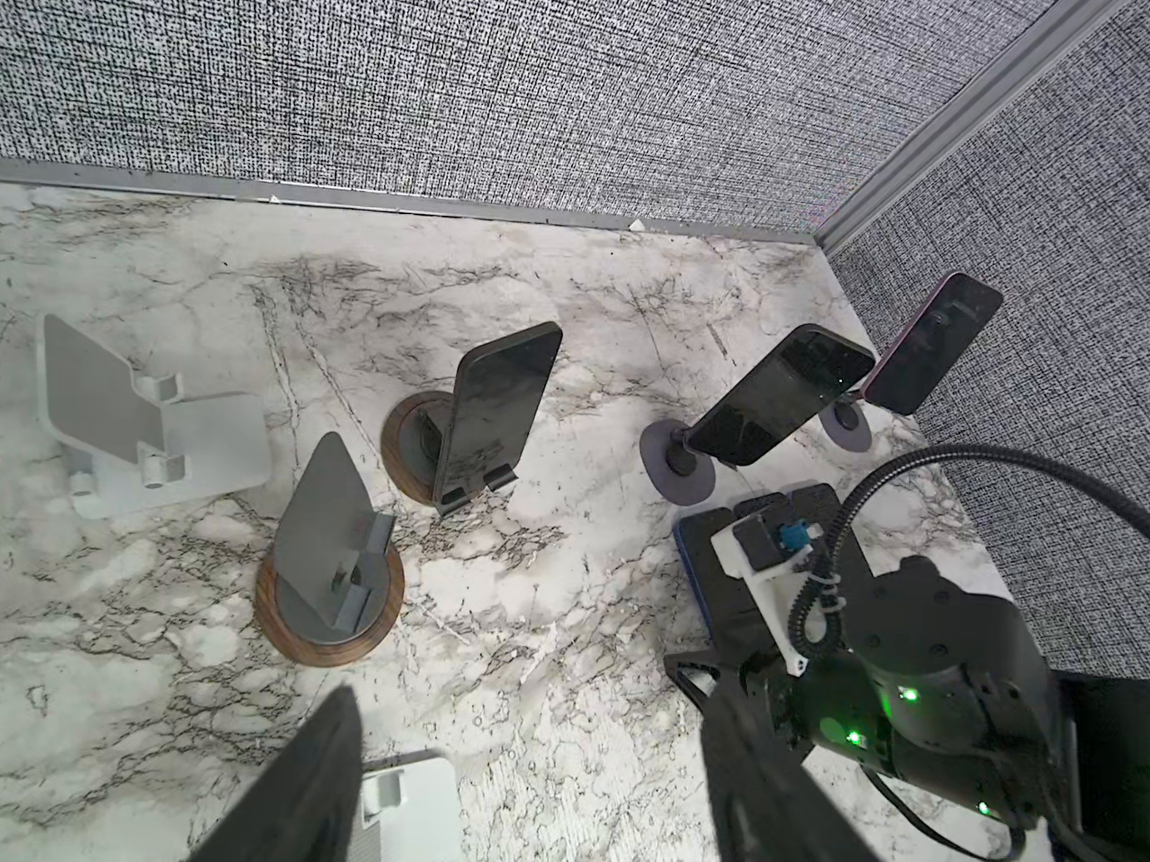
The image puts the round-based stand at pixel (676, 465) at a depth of twenty-one inches.
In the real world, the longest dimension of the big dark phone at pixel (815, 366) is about six inches.
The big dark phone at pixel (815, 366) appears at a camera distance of sixteen inches.
